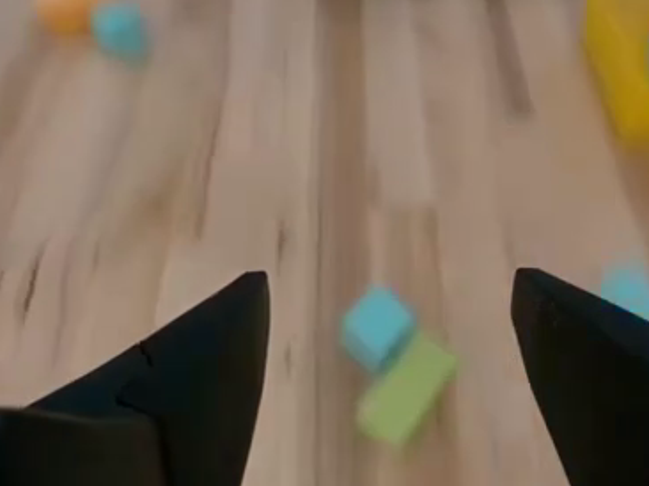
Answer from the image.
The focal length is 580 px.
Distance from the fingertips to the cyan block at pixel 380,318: 21 centimetres.
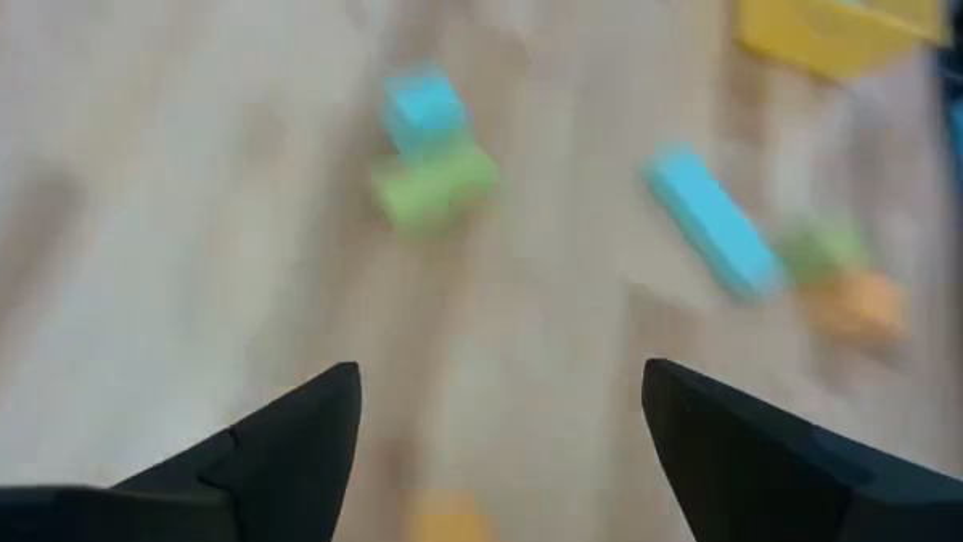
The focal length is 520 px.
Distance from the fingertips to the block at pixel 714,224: 24 centimetres.
